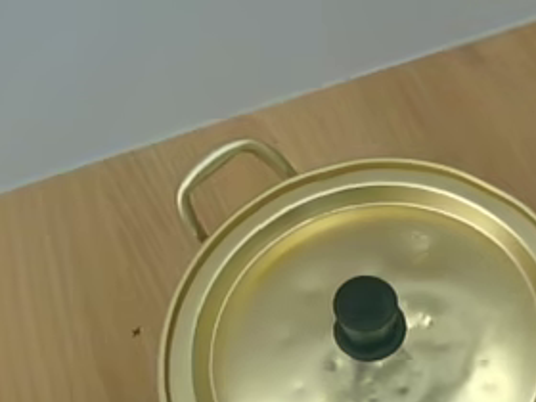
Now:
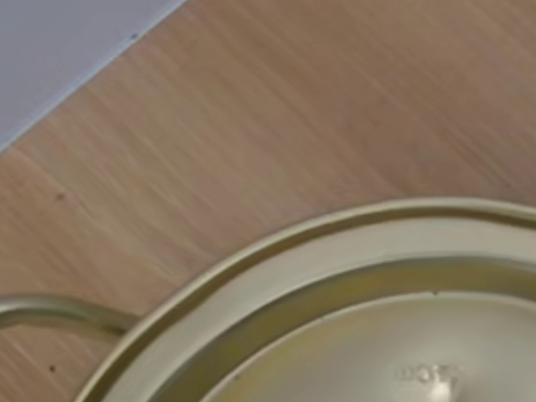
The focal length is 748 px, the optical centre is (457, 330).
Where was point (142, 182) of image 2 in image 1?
[319, 148]
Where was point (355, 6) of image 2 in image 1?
[468, 99]
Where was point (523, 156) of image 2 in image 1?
[526, 201]
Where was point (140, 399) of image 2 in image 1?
[288, 205]
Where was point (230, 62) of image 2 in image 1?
[391, 105]
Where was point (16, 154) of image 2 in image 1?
[262, 114]
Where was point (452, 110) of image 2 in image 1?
[498, 166]
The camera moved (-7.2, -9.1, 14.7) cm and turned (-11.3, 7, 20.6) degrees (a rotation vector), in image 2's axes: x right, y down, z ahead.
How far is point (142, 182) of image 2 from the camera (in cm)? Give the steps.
Match in image 1: (319, 148)
Lens distortion: small
With the camera's turn undone = (319, 148) rotated by (11.3, -7, -20.6) degrees = (121, 61)
Disparity in y = 61 - 182 = -121 px
Pixels from centre = 61 - 330 = -269 px
Depth = (focal length * move down - pixels from centre * move ahead) / disparity = (748 * (-9.1) - (-269) * 14.7) / (-121) = (-6806.8 - (-3954.3)) / (-121) = -2852.5 / (-121) = 23.6 cm
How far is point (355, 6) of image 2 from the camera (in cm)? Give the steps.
Match in image 1: (468, 99)
Lens distortion: small
With the camera's turn undone = (468, 99) rotated by (11.3, -7, -20.6) degrees = (256, -47)
Disparity in x = 256 - 355 = -99 px
Pixels from centre = 256 - 457 = -201 px
Depth = (focal length * move right - pixels from centre * move ahead) / disparity = (748 * (-7.2) - (-201) * 14.7) / (-99) = (-5385.6 - (-2954.7)) / (-99) = -2430.9 / (-99) = 24.6 cm
